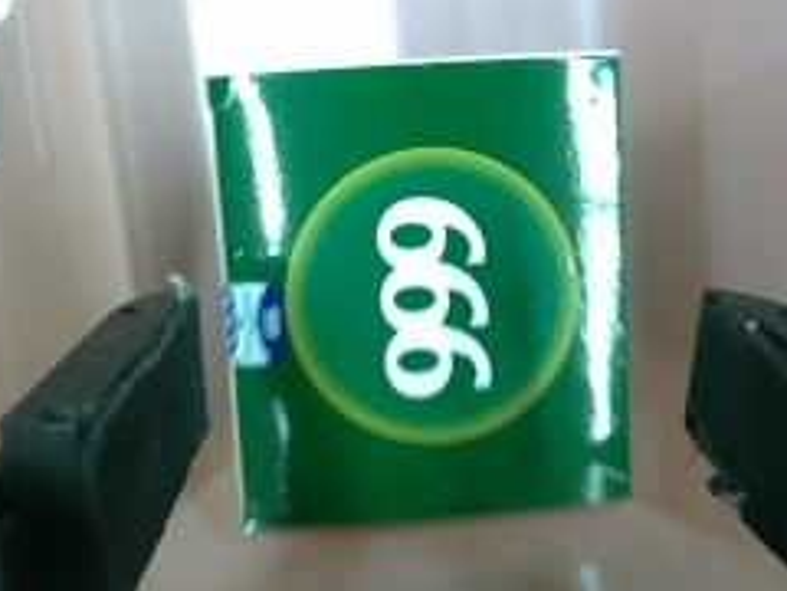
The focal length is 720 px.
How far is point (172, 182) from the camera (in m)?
0.201
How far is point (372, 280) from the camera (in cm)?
13.1
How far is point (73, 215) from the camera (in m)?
0.201
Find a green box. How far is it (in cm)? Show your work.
Pixel: (421, 175)
Opposite edges: (413, 63), (444, 515)
Size in the image = √((444 - 413)² + (515 - 63)²) = 453 px
Actual size ≈ 8.4 cm
Depth = focal length × actual size / size in the image = 720 × 8.4 / 453 = 13.4 cm
